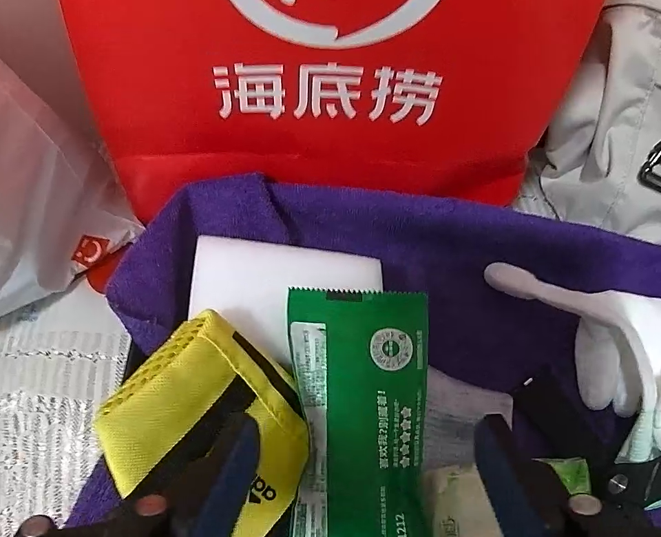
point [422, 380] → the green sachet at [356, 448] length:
4 centimeters
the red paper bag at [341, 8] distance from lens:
14 centimeters
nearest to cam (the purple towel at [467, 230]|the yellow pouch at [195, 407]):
The yellow pouch
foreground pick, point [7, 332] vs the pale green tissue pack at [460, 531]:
The pale green tissue pack at [460, 531]
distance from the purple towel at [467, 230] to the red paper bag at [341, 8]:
13 centimeters
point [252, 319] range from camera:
15 centimeters
